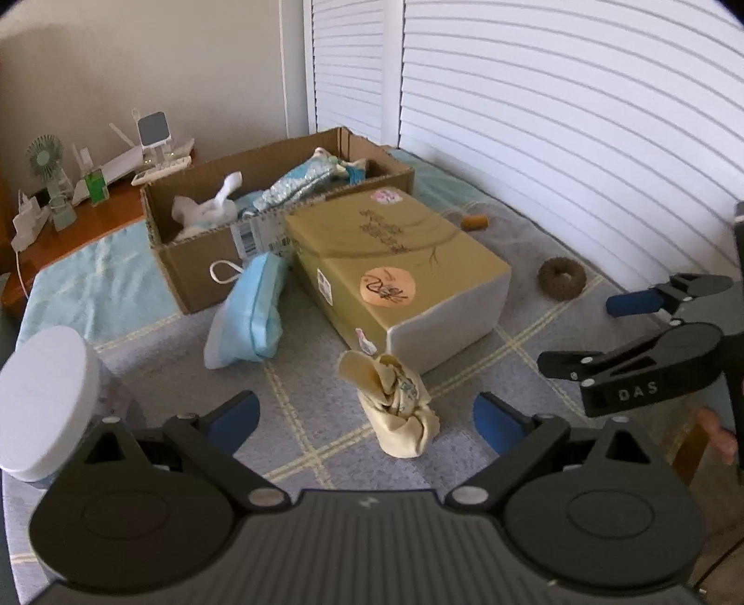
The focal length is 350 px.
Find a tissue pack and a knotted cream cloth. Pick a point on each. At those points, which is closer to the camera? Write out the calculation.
Tissue pack: at (400, 274), depth ≈ 18.8 cm
Knotted cream cloth: at (400, 409), depth ≈ 16.6 cm
Comparison: 16.6 < 18.8
Closer: knotted cream cloth
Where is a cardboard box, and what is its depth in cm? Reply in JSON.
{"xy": [195, 284], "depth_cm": 23.4}
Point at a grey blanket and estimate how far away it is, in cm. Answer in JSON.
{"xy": [548, 334], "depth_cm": 23.3}
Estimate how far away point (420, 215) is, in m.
0.235
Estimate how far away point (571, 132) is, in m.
0.272
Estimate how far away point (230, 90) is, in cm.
72.9
